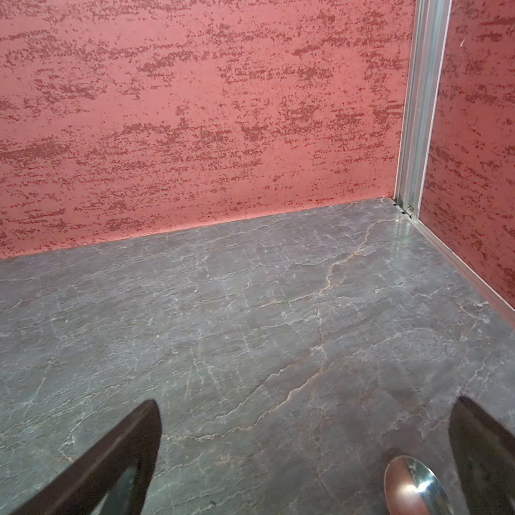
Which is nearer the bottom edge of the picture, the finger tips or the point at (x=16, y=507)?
the point at (x=16, y=507)
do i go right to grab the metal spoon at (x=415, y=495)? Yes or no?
yes
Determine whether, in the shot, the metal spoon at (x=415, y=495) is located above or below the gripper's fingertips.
below
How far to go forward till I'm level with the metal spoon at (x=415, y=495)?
approximately 2.7cm
